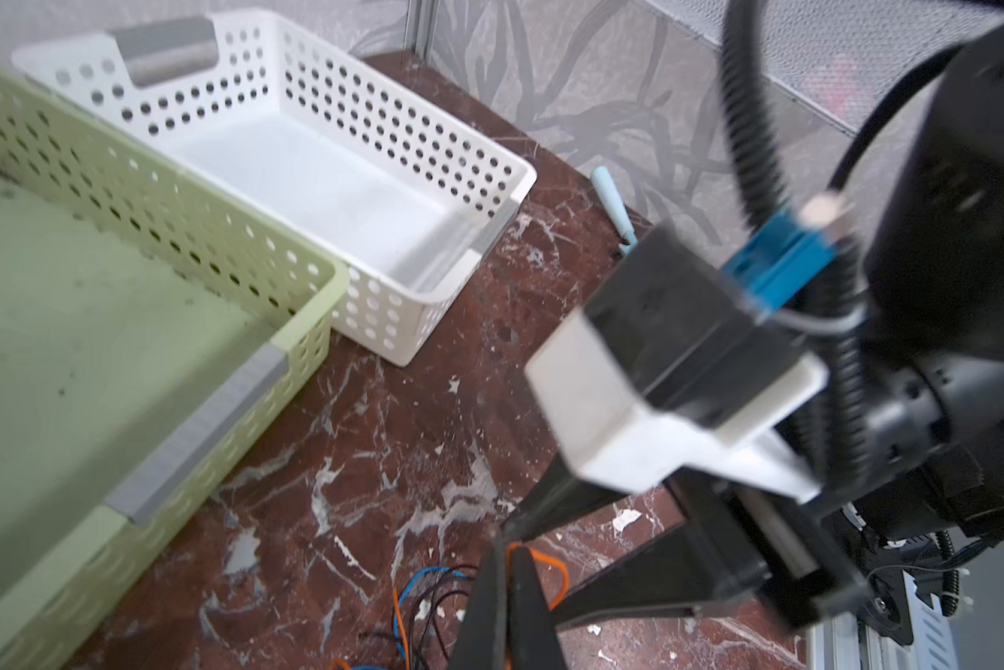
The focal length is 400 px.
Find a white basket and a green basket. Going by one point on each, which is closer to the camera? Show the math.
White basket: at (285, 120), depth: about 42.0 cm
Green basket: at (133, 307), depth: about 26.1 cm
Compare the depths: 26.1 < 42.0
Closer: green basket
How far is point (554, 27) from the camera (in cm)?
58.3
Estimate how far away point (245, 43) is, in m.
0.365
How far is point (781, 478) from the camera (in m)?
0.111
